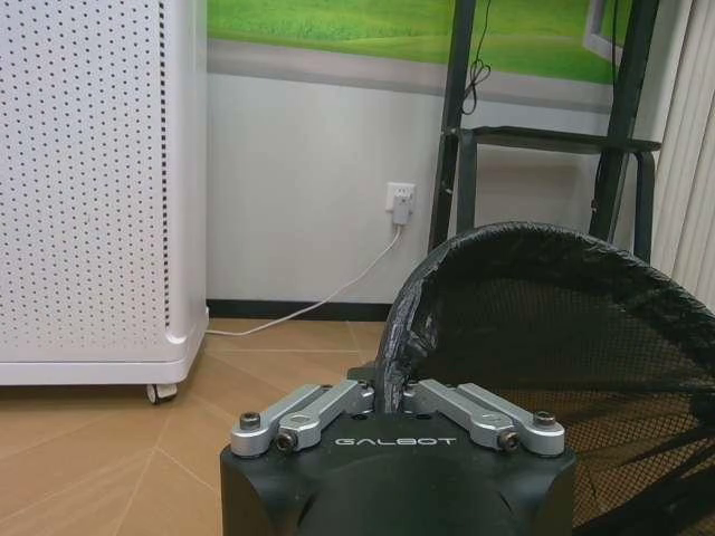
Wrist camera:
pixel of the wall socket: <400, 189>
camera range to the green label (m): No green label in view
